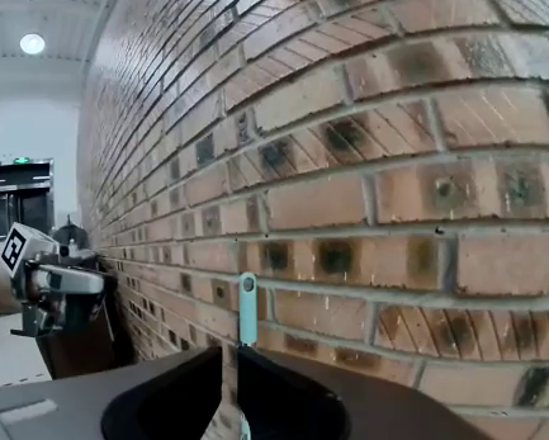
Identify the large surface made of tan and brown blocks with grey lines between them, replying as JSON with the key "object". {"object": "brick wall"}
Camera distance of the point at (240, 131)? Estimated at 26.3 cm.
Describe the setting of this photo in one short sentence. It is an indoor space with a white ceiling and a lit ceiling light.
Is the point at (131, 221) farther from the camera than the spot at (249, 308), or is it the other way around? My answer is the point at (131, 221).
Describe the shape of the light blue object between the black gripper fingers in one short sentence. It is a long, narrow strip with a rounded top end and a small hole near that end.
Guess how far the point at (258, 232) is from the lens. Close to 25.1 cm.
